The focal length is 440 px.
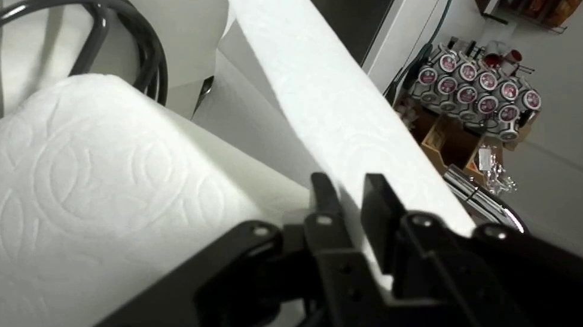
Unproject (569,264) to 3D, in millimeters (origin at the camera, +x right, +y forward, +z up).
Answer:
(68, 112, -25)

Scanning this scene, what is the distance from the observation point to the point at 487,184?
4.167ft

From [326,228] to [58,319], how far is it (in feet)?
0.305

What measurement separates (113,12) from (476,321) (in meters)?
0.229

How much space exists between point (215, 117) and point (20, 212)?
0.796ft

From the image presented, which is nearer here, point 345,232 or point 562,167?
point 345,232

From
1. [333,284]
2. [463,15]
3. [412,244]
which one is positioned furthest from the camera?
[463,15]

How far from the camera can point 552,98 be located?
2.890 meters

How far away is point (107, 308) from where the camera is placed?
0.461 ft

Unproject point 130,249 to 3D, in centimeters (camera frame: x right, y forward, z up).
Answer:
(-5.5, 14.7, -2.9)

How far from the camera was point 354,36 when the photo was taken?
82.2 centimetres

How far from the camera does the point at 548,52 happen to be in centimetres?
284.0

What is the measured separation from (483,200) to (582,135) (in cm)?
282.0

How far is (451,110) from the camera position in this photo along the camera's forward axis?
4.013 feet

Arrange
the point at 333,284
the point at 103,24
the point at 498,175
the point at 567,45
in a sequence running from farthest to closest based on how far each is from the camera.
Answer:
the point at 567,45
the point at 498,175
the point at 103,24
the point at 333,284

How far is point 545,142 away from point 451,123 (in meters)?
2.050

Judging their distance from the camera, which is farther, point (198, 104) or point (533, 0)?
point (533, 0)

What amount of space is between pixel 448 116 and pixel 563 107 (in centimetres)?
204.5

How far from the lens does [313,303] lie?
121mm

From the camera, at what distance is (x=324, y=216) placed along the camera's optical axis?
0.133 metres

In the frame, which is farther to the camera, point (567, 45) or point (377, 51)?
point (567, 45)

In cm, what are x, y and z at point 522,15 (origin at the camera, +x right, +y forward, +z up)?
(145.4, 283.6, 93.4)

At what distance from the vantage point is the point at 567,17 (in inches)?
108.02
